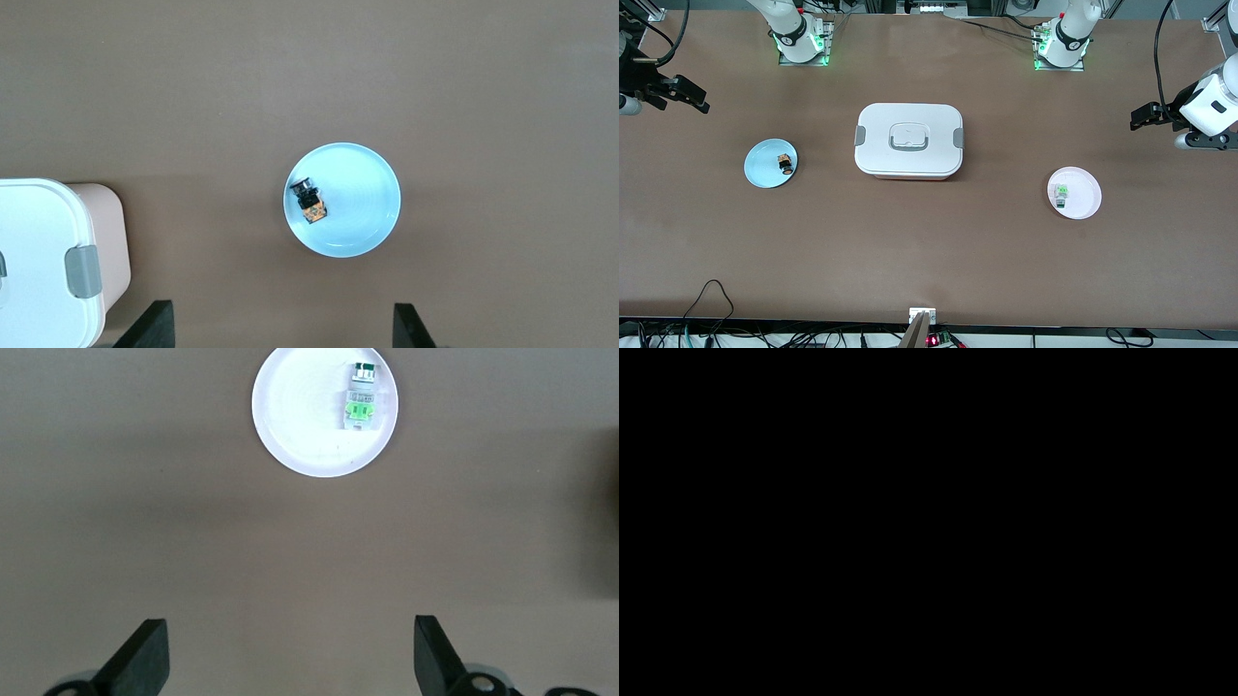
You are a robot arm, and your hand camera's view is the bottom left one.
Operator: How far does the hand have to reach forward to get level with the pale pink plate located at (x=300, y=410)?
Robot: About 390 millimeters along the axis.
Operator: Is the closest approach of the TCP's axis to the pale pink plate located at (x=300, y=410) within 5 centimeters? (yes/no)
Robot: No
